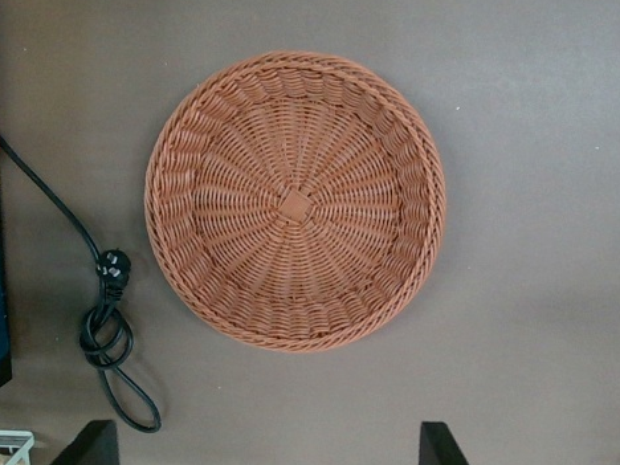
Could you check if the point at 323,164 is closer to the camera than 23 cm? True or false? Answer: False.
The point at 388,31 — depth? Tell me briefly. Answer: About 52.2 cm.
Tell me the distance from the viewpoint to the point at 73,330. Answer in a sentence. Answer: It's 59.4 cm away.
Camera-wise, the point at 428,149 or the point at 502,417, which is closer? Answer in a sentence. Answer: The nearer one is the point at 428,149.
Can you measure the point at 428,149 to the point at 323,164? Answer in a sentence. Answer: I get 10.8 cm.
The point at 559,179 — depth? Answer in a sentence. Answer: That's 54.2 cm.
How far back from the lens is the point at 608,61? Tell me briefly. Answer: Estimated at 52.0 cm.
